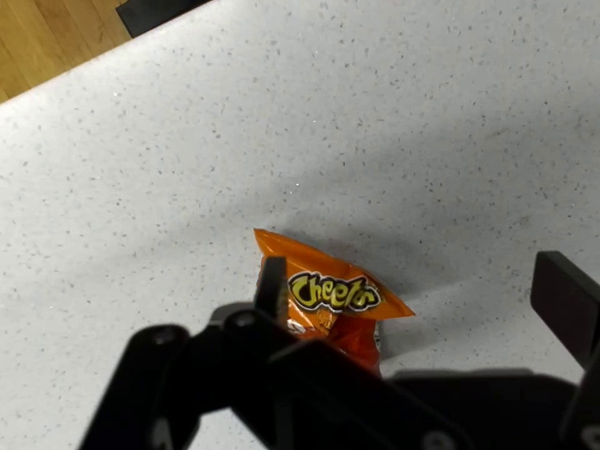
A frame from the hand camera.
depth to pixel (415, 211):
33.8 cm
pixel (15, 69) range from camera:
115.6 cm
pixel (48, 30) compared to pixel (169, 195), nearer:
pixel (169, 195)
